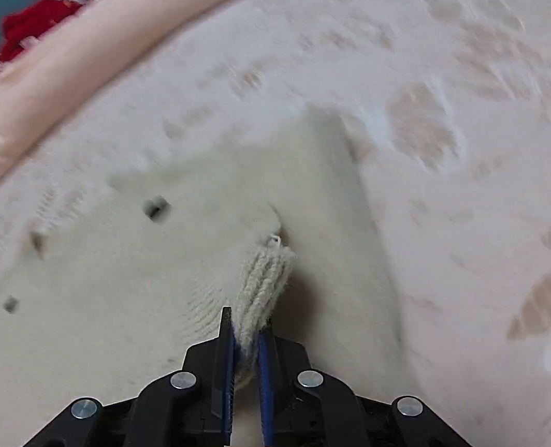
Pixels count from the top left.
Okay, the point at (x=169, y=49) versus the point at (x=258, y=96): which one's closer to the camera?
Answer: the point at (x=258, y=96)
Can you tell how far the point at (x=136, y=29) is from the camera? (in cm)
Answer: roughly 52.8 centimetres
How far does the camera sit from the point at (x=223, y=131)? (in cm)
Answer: roughly 27.9 centimetres
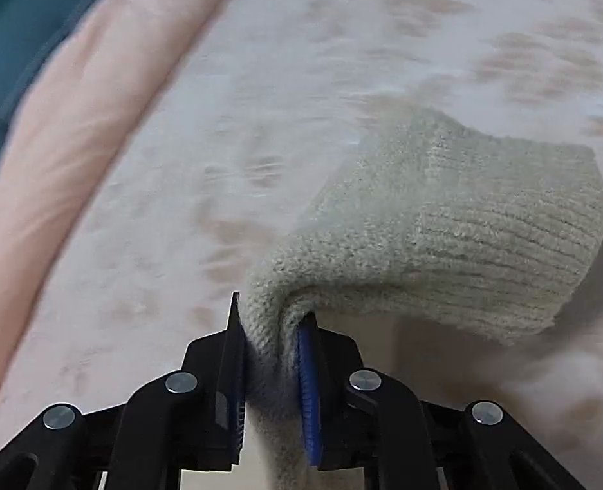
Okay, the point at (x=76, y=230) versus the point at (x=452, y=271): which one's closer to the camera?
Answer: the point at (x=452, y=271)
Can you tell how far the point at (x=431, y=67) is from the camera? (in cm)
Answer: roughly 28.3 centimetres
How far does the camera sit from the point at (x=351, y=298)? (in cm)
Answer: roughly 11.0 centimetres
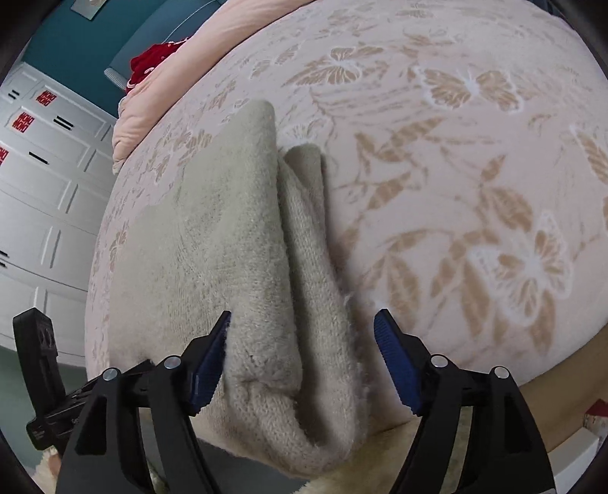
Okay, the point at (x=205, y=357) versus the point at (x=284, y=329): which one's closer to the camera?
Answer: the point at (x=205, y=357)
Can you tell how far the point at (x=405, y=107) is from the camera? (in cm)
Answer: roughly 16.2 centimetres
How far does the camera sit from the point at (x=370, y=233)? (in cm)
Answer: roughly 14.5 centimetres
